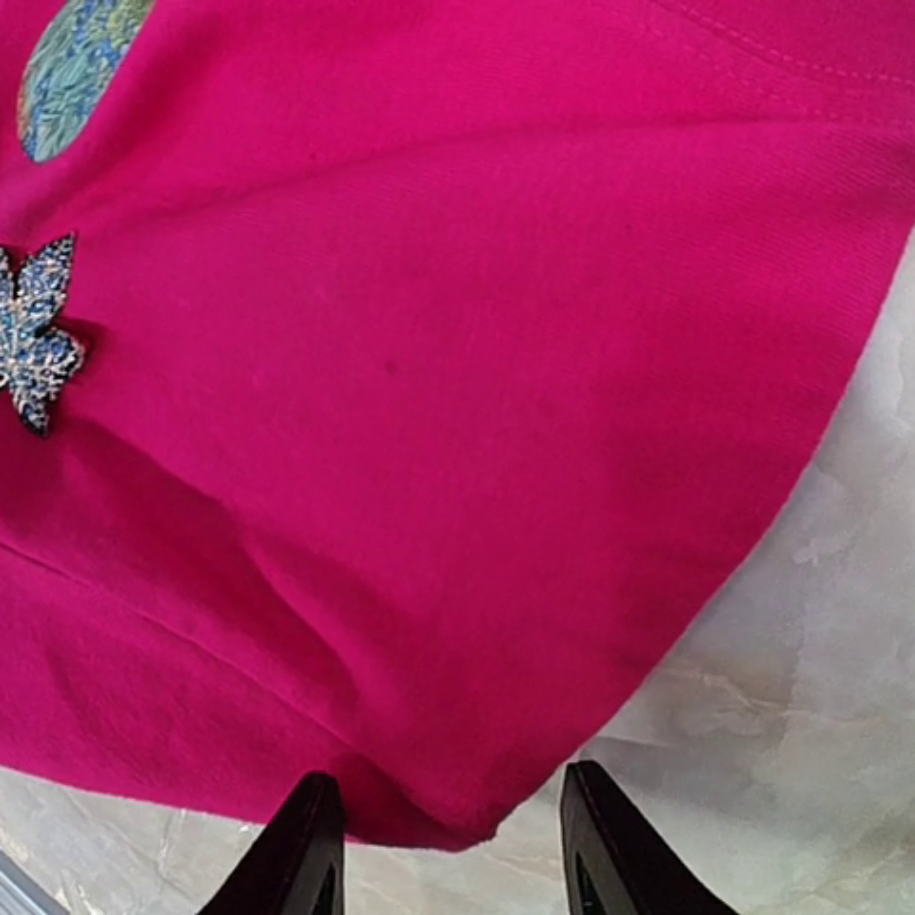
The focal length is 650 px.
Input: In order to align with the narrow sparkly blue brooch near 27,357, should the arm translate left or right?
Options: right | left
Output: left
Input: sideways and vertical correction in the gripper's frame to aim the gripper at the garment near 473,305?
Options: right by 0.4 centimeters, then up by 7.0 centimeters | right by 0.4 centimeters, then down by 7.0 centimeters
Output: right by 0.4 centimeters, then up by 7.0 centimeters
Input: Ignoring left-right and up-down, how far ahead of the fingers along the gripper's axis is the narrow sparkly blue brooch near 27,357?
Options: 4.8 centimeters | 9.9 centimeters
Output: 4.8 centimeters
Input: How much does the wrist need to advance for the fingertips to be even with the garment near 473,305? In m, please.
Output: 0.021 meters
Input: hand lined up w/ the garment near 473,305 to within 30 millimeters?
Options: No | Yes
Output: No
